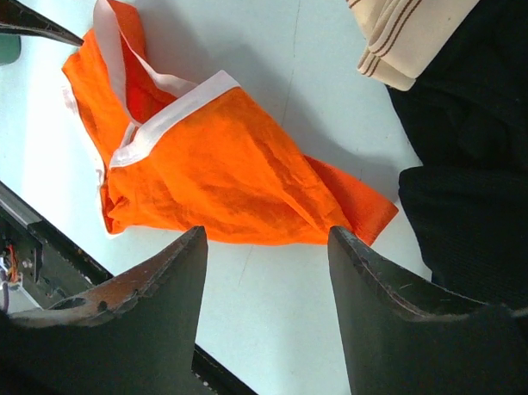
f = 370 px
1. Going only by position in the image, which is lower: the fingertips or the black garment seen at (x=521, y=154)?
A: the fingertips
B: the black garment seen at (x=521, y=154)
A
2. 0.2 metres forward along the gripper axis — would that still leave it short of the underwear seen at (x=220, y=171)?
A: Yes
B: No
B
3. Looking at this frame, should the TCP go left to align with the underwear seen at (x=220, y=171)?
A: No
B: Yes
B
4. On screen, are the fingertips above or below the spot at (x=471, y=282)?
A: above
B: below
A
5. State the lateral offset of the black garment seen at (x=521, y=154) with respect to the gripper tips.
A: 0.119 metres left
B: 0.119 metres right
B
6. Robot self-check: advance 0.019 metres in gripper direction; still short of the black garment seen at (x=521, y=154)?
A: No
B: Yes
B
